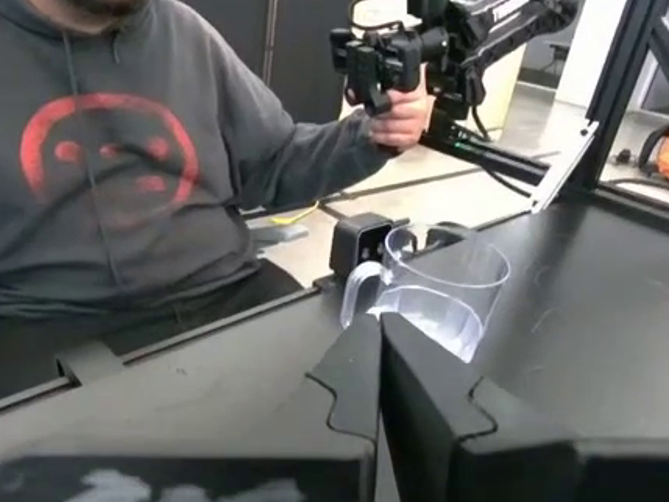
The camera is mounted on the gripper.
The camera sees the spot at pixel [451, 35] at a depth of 73.5 centimetres.
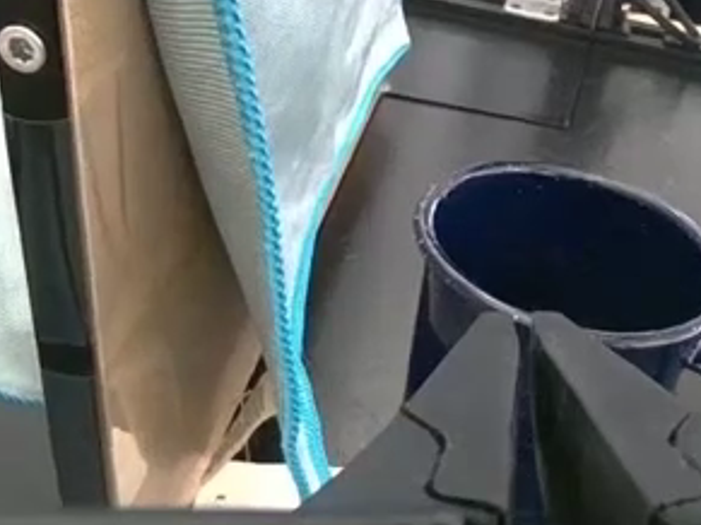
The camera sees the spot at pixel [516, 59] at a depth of 62.3 centimetres.
